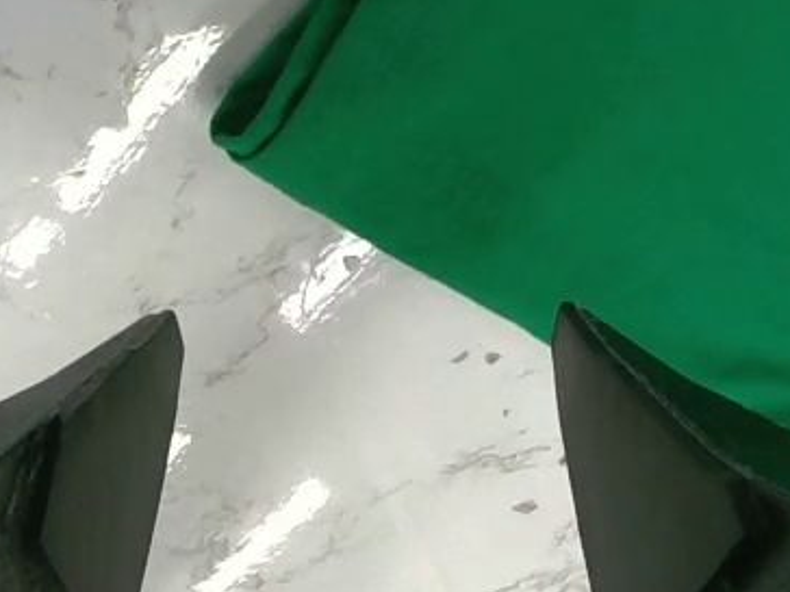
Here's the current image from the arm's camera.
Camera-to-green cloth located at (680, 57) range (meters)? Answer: 0.212 meters
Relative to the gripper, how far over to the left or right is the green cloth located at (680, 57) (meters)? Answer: 0.079 meters right
